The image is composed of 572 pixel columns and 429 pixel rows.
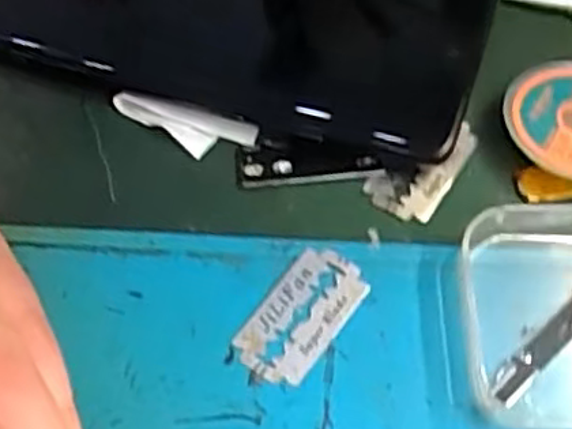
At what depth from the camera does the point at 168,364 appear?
0.22 meters

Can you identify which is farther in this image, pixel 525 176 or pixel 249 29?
pixel 249 29

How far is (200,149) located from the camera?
0.26 m

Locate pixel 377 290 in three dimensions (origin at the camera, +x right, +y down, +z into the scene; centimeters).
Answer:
(2.6, 2.2, 23.4)

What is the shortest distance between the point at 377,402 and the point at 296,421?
0.02 metres

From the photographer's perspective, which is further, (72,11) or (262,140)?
(72,11)

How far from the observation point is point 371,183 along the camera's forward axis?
25.4cm

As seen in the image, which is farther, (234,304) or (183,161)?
(183,161)

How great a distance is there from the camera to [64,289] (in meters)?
0.23

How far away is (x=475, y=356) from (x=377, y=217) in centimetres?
5.2

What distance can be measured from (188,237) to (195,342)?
33mm

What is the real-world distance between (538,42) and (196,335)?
166 millimetres

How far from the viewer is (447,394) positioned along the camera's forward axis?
217mm

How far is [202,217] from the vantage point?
0.812 ft

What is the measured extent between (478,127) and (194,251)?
9.9cm

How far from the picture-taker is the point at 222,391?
21.8 cm

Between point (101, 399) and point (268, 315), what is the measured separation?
51 mm

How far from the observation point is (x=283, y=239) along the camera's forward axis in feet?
0.79

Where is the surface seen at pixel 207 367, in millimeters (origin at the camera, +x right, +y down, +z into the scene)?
(-21, 42, 221)

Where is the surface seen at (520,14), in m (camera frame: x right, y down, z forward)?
(0.082, -0.069, 0.294)

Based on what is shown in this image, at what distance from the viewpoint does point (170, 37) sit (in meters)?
0.33

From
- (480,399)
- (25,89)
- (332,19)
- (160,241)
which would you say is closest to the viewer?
(480,399)

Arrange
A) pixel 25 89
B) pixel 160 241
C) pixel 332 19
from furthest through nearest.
1. pixel 332 19
2. pixel 25 89
3. pixel 160 241
